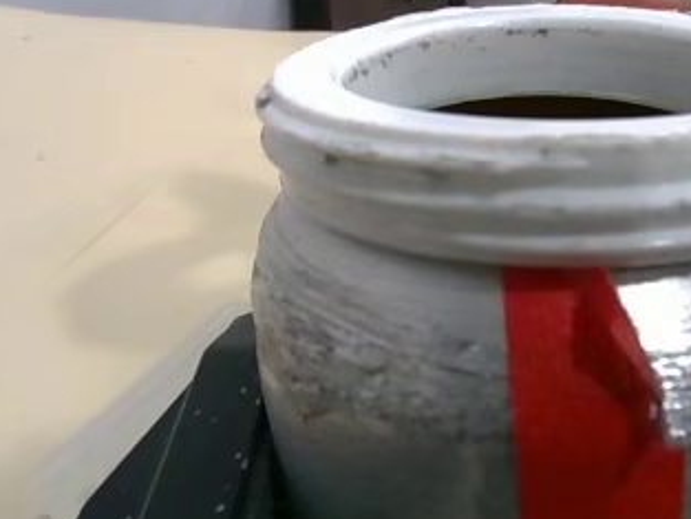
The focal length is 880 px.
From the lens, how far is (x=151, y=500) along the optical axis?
66mm

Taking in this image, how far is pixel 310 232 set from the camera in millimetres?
62

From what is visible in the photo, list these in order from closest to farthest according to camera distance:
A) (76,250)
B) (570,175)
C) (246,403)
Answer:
(570,175) < (246,403) < (76,250)

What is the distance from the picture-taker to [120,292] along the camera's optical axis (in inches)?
15.64

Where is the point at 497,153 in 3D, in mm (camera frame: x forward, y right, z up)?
(53, 9, 6)

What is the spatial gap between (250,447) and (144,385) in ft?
0.894

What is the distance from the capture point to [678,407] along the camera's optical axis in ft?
0.173

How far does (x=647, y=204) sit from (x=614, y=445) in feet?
0.050

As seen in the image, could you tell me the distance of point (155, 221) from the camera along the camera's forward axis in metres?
0.456

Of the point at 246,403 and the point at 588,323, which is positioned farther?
the point at 246,403

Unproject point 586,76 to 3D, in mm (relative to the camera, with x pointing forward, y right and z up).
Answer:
(75, 21, 16)

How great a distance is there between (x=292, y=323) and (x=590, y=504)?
0.078 ft

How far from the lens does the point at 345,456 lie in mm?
61

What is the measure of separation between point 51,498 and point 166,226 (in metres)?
0.189

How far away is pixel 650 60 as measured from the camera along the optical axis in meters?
0.072

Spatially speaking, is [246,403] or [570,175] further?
[246,403]

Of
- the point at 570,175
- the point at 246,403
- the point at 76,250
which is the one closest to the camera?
the point at 570,175

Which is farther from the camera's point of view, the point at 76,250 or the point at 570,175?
the point at 76,250

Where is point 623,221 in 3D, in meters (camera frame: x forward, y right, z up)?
(0.052, 0.017, 0.002)

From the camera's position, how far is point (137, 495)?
0.067m

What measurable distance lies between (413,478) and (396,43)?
0.036m

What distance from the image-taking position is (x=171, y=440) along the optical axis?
0.233 ft
